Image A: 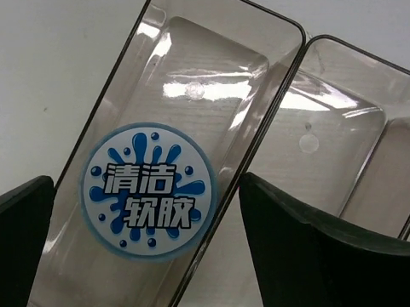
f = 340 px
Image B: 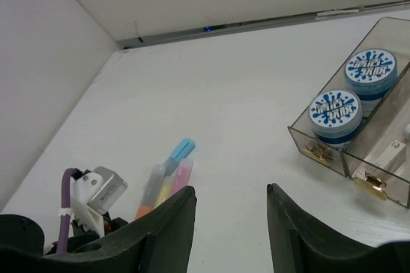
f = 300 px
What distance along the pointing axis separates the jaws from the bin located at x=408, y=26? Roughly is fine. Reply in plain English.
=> Approx. 31 cm.
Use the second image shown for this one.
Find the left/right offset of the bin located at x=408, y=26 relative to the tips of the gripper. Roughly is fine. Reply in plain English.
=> Estimate: 24 cm right.
